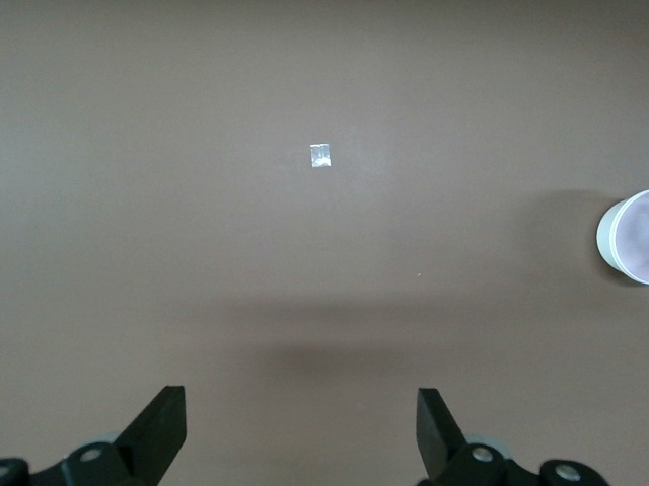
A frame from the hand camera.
| the point at x=156, y=164 z-depth | 52.3 cm |
| the point at x=57, y=337 z distance from camera | 54.5 cm |
| the point at x=202, y=452 distance from the point at x=156, y=164 | 40.5 cm |
| the point at x=202, y=452 observed depth | 55.2 cm |
| spatial distance the point at x=57, y=337 to the point at x=500, y=233 | 62.4 cm |
| camera depth of the point at x=609, y=194 | 50.9 cm |
| the point at x=500, y=233 camera distance | 51.7 cm |
